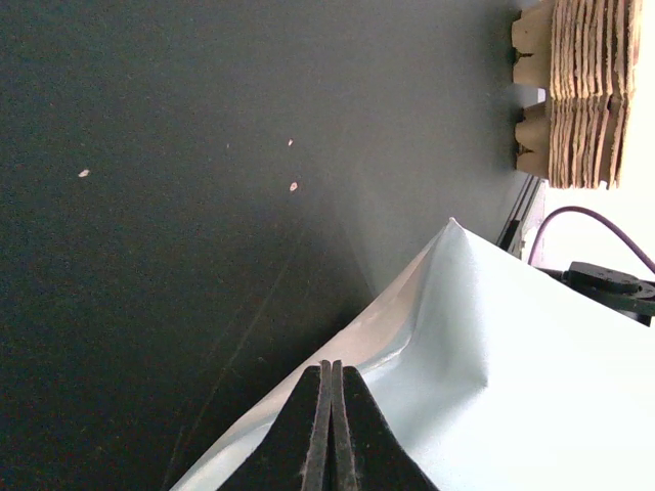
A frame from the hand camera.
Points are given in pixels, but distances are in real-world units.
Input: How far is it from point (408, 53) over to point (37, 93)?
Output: 19 cm
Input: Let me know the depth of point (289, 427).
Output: 6 cm
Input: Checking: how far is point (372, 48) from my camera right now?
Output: 20 cm
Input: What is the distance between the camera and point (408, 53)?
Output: 23 cm
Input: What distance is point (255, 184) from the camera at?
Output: 15 cm
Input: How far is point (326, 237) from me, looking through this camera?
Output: 19 cm
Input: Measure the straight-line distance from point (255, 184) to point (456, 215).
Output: 23 cm
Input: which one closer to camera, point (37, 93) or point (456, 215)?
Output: point (37, 93)
